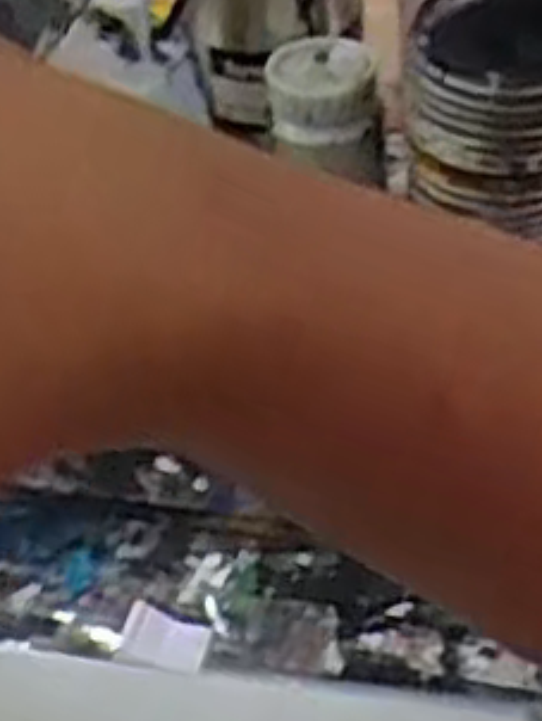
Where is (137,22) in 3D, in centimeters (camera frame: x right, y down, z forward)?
(-5.3, -13.4, 58.3)

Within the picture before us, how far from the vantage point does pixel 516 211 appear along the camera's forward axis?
0.76m

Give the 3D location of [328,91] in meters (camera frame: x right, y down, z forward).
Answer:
(0.033, -0.148, 0.795)

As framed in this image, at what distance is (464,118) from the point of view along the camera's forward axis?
2.366 feet

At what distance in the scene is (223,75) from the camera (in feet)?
2.65

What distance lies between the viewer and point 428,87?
28.16 inches

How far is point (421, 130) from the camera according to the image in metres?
0.74

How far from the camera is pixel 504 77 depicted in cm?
70.2

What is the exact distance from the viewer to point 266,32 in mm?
827

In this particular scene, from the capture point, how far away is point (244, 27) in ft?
2.70

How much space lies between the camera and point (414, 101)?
730 millimetres

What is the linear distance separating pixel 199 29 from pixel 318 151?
114mm

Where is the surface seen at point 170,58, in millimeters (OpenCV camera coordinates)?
(-41, -125, 603)
